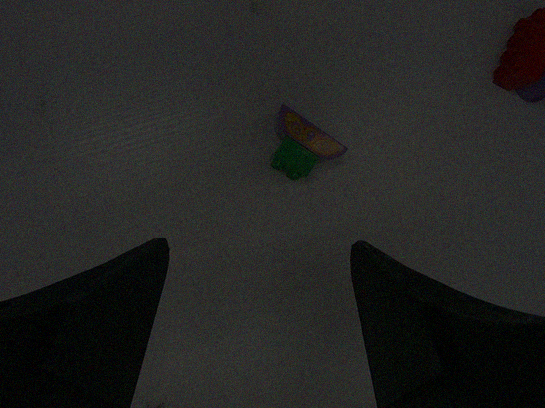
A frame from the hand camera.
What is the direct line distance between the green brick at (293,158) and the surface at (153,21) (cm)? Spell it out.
sixteen centimetres
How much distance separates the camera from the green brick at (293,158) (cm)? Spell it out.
twenty-six centimetres
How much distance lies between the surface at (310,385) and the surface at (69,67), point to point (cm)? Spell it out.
thirty-four centimetres
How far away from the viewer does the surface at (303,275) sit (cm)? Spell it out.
thirty centimetres
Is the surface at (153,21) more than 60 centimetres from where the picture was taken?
no
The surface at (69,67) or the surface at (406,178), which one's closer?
the surface at (69,67)
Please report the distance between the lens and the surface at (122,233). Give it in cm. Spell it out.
twenty-eight centimetres
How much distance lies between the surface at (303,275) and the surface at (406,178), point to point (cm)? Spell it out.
thirteen centimetres
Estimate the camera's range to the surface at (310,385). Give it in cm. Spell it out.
thirty-one centimetres
